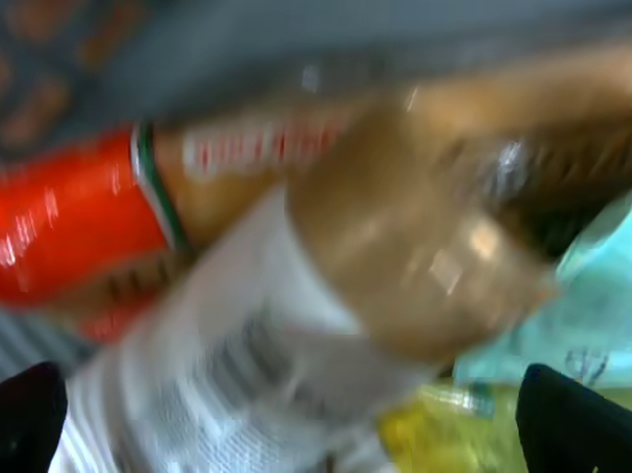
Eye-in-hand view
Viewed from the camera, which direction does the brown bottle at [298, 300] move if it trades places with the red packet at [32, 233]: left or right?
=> left
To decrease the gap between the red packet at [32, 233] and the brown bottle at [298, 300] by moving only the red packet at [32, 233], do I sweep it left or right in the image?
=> right
